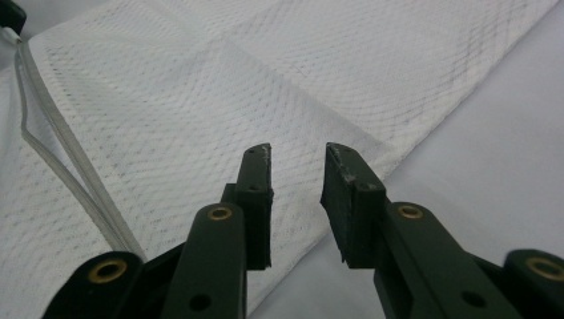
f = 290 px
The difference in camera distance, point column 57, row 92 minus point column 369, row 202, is 12.9 centimetres.
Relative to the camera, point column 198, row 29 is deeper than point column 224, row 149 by 6.4 centimetres.
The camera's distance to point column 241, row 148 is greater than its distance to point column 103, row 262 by 10.7 centimetres.
